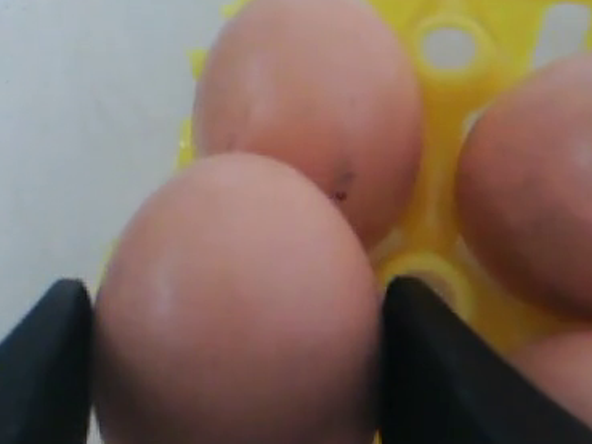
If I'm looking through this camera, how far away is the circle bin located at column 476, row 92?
I can't see the circle bin here.
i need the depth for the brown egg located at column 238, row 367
approximately 9.6 cm
